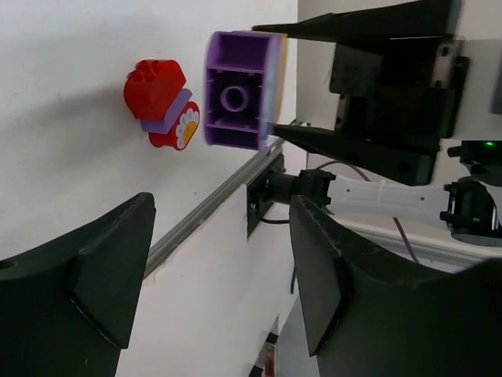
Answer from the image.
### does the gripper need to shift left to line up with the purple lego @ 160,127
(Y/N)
Y

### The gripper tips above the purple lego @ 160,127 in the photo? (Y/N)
N

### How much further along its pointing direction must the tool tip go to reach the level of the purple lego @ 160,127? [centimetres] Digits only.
18.4

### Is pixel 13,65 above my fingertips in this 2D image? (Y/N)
Y

